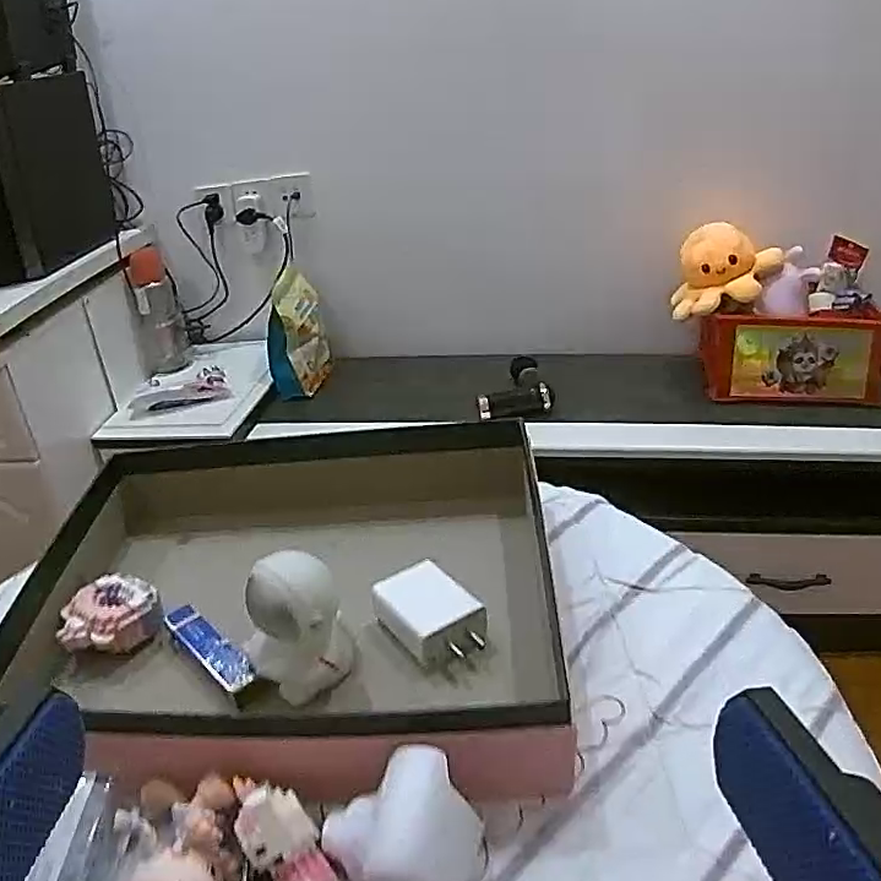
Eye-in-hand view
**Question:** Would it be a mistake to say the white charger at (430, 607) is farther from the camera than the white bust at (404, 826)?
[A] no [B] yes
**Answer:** A

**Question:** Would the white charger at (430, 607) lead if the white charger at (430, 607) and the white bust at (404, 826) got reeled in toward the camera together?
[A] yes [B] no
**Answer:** B

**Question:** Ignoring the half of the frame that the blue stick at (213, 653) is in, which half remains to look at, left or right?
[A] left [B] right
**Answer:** B

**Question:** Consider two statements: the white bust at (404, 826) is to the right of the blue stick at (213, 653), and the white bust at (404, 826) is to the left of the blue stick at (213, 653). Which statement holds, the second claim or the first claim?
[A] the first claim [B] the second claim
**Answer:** A

